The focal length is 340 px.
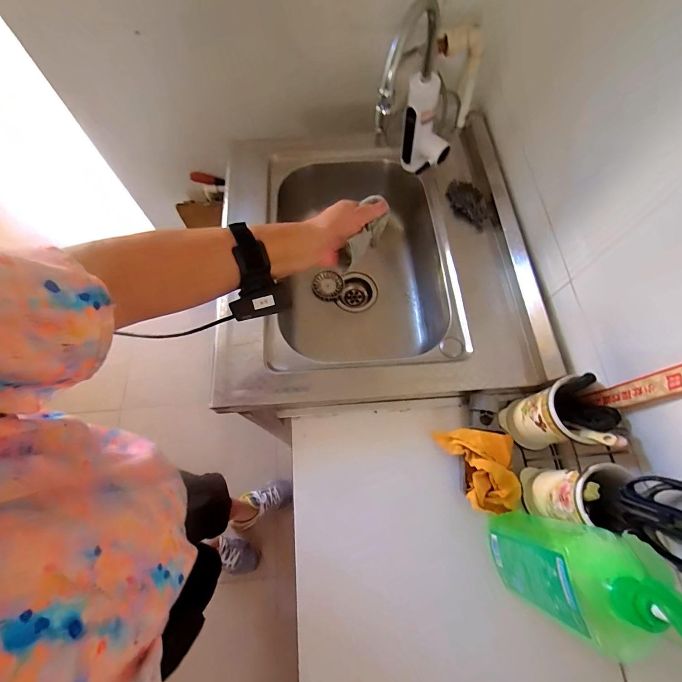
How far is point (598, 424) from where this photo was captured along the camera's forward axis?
16.32 inches

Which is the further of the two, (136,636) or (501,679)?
(501,679)

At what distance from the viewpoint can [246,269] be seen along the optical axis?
0.392m

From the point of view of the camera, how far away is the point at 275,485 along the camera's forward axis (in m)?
1.126

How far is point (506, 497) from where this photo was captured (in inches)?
19.74

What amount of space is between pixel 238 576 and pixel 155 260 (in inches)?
44.36

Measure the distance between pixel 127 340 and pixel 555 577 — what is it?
1237 mm

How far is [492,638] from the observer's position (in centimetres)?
69.4

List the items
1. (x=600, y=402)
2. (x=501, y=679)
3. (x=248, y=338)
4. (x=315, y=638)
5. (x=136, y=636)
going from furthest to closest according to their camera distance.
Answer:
1. (x=315, y=638)
2. (x=501, y=679)
3. (x=248, y=338)
4. (x=600, y=402)
5. (x=136, y=636)

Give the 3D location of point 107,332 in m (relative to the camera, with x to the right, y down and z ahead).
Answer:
(-0.193, -0.007, 0.284)

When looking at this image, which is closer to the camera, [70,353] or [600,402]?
[70,353]

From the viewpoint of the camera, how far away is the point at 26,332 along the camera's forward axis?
8.91 inches

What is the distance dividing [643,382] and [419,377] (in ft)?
0.900

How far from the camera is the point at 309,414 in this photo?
58.6cm

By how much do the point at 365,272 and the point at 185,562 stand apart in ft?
2.118

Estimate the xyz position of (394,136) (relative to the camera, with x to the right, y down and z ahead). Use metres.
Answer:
(0.123, -0.470, 0.789)

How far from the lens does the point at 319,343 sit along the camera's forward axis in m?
0.798

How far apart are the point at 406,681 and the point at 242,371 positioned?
2.410ft

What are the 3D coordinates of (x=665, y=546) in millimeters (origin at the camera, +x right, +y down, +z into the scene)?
(338, 214, 359)

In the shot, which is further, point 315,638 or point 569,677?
point 315,638

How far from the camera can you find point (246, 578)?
1087mm

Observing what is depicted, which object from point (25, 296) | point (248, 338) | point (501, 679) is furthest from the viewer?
point (501, 679)

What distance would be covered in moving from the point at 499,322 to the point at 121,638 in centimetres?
63.7
